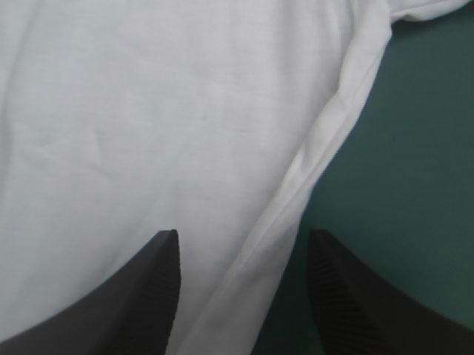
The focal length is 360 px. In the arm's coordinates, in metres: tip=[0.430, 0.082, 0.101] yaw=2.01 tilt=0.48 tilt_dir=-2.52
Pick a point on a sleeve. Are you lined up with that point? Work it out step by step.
Sleeve: at (410, 10)
Where the gripper would land: (244, 248)
Error right in the image ≈ 0.066 m
Error up in the image ≈ 0.099 m
Image right, in the arm's axes = (cos(yaw), sin(yaw)) = (cos(2.01), sin(2.01)) = (-0.425, 0.905)
Image up, in the arm's axes = (-sin(yaw), cos(yaw)) = (-0.905, -0.425)
Move = error right × image right + error up × image up = 0.066 × (-0.425, 0.905) + 0.099 × (-0.905, -0.425) = (-0.118, 0.018) m
Target = tip + move = (0.430, 0.082) + (-0.118, 0.018) = (0.312, 0.100) m
Length of the move = √((-0.118)² + 0.018²) = 0.119 m
Lined up (within 0.02 m)? 0.119 ≥ 0.02, so no
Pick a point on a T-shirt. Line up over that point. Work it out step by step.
T-shirt: at (195, 117)
Where the gripper would land: (244, 248)
Error right in the image ≈ -0.021 m
Error up in the image ≈ 0.053 m
Image right, in the arm's axes = (cos(yaw), sin(yaw)) = (cos(2.01), sin(2.01)) = (-0.425, 0.905)
Image up, in the arm's axes = (-sin(yaw), cos(yaw)) = (-0.905, -0.425)
Move = error right × image right + error up × image up = -0.021 × (-0.425, 0.905) + 0.053 × (-0.905, -0.425) = (-0.039, -0.042) m
Target = tip + move = (0.430, 0.082) + (-0.039, -0.042) = (0.391, 0.040) m
Length of the move = √((-0.039)² + (-0.042)²) = 0.057 m
Lined up before moving (within 0.02 m)? 0.057 ≥ 0.02, so no
